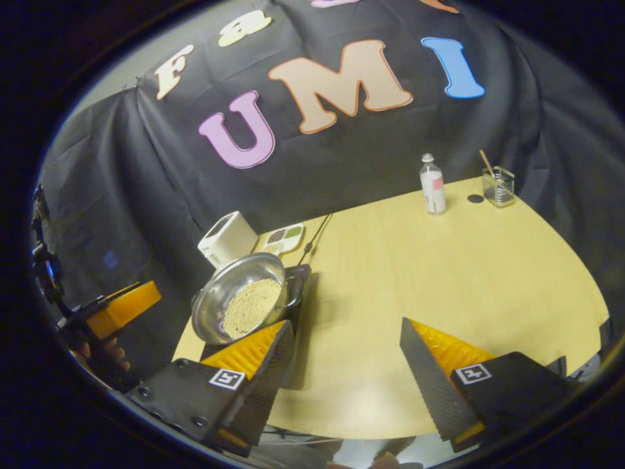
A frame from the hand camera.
- How far is the pot from me, looking through this camera? (Unit: cm) Write numbers in words. Answer N/A if you can't see it.
- forty-nine centimetres
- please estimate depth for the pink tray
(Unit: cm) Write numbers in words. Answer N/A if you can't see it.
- N/A
- From the viewpoint of this shot, is the point at (476,148) under 31 centimetres away?
- nope
- Can you tell how far the wooden table near (447,280) is from the camera? (Unit: cm) Write numbers in words. Answer N/A if you can't see it.
- thirty-four centimetres
- Can you see the small bottle?
- yep
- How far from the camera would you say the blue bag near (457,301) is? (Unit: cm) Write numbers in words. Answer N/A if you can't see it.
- N/A
- Determine whether the point at (512,287) or the point at (202,152) is closer to the camera.
- the point at (512,287)
